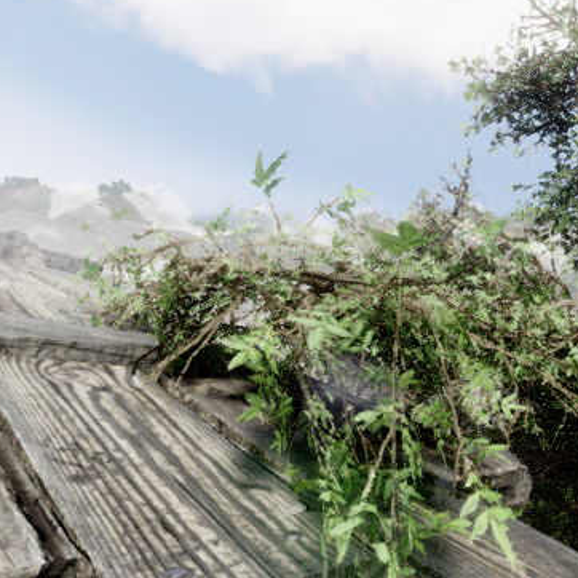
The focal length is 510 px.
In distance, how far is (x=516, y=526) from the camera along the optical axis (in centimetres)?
138

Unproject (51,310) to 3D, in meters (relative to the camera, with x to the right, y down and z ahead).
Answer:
(-1.16, 0.11, 2.75)

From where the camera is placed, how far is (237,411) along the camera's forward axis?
1.89 meters

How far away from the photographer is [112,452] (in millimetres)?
1279

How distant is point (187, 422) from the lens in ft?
5.36

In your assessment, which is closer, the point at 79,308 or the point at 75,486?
the point at 75,486

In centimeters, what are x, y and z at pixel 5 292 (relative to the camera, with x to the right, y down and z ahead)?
(-144, 3, 288)

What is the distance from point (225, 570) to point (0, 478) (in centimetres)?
53

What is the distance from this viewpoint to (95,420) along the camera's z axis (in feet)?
4.75

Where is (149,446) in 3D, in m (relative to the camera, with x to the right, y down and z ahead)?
(-0.35, 0.41, 1.37)

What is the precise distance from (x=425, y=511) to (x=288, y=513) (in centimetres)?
32

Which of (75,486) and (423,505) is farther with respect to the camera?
(423,505)

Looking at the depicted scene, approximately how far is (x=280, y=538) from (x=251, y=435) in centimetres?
59

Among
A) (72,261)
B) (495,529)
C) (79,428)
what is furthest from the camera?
(72,261)

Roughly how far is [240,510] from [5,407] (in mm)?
666

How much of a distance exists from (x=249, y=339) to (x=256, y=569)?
0.43 m

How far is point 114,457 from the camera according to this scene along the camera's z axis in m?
1.25

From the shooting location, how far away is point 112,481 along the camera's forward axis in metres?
1.14

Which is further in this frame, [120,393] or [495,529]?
[120,393]

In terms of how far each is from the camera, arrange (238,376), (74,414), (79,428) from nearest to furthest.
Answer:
(79,428) < (74,414) < (238,376)

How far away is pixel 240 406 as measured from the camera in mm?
1969

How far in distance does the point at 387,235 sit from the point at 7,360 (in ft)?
4.41

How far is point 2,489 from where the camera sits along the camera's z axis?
108cm
